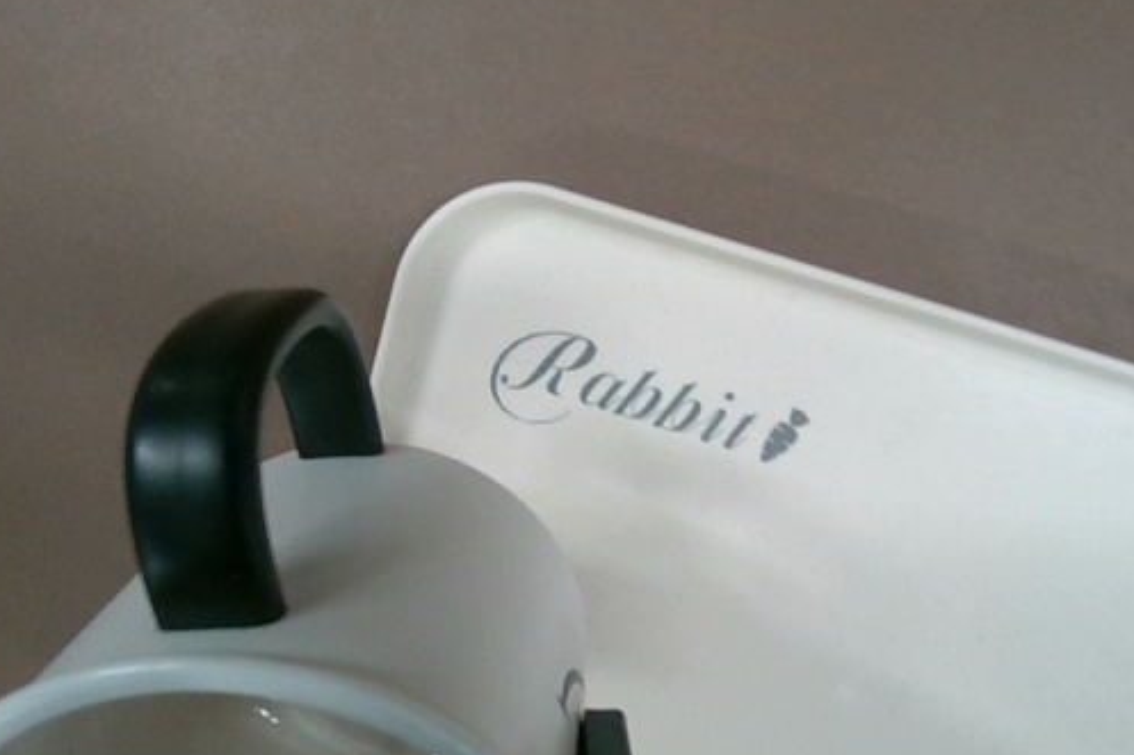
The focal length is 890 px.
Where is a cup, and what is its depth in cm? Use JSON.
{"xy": [213, 719], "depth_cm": 18.1}
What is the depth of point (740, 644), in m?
0.25
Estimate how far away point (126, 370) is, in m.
0.26
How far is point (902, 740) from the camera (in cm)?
24.9
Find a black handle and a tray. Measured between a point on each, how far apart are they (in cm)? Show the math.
Black handle: pixel (195, 482), depth ≈ 10.1 cm
Tray: pixel (989, 596), depth ≈ 24.0 cm
Offset in the image plane ≈ 15.1 cm
Depth offset = 24.0 - 10.1 = 13.9 cm
Total distance = √(offset in the image plane² + depth offset²) = √(15.1² + 13.9²) = 20.5 cm
